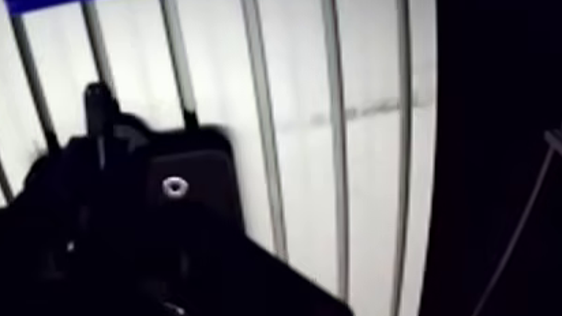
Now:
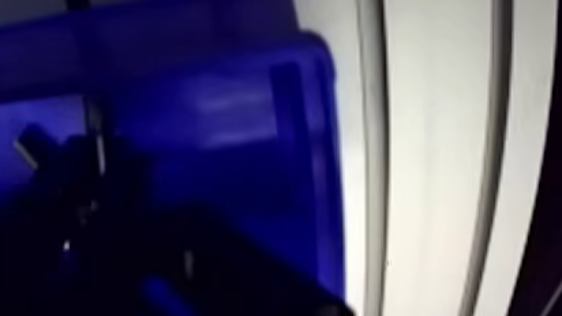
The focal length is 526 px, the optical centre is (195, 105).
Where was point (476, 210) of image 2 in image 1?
out of view
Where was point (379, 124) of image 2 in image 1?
out of view
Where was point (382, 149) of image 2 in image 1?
out of view
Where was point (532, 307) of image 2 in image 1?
[489, 258]
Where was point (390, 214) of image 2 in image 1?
out of view
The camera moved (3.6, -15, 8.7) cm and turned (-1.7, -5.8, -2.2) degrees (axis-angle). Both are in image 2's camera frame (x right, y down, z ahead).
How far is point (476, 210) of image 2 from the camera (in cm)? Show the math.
Match in image 1: out of view, so can't triangulate
Depth by eye ~ 19.6 cm
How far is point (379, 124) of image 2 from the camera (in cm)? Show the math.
Match in image 1: out of view, so can't triangulate
Depth by eye ~ 19.0 cm
